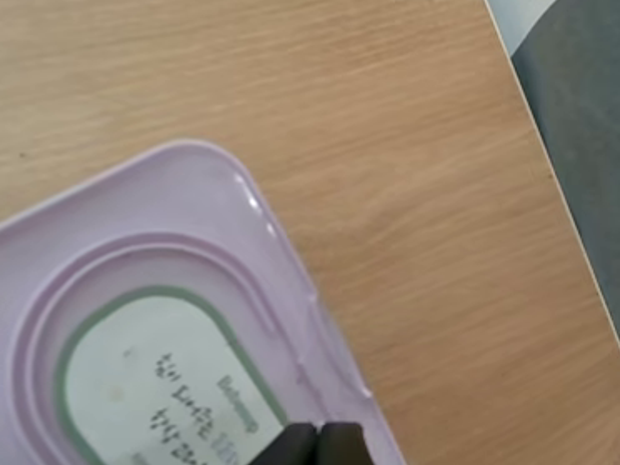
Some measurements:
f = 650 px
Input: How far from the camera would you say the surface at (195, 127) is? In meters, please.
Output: 0.22 meters
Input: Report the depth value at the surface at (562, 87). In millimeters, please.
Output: 237 millimeters
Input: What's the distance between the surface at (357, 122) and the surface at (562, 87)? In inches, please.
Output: 3 inches
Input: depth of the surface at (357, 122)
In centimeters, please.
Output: 23 centimeters
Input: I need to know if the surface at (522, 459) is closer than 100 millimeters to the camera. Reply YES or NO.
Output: NO
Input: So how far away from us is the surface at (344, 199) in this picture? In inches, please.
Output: 9 inches
